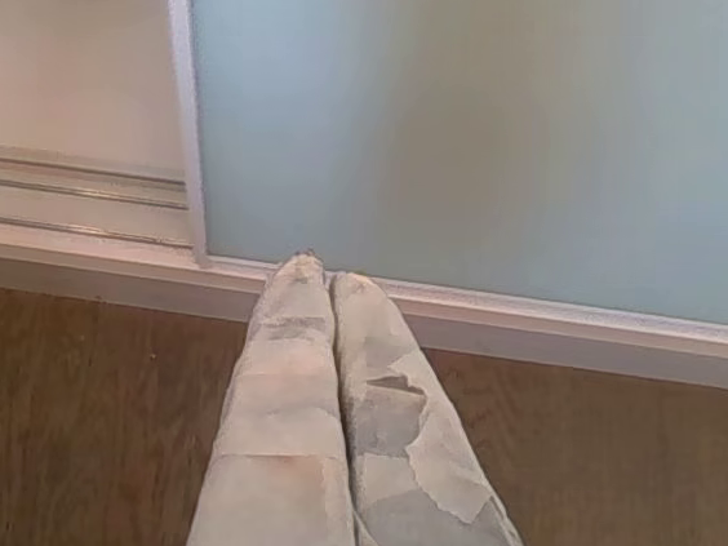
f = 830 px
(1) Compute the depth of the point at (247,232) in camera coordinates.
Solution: approximately 68.7 centimetres
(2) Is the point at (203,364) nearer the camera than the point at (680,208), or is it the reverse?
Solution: the point at (680,208)
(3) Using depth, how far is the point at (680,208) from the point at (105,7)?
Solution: approximately 59.5 centimetres
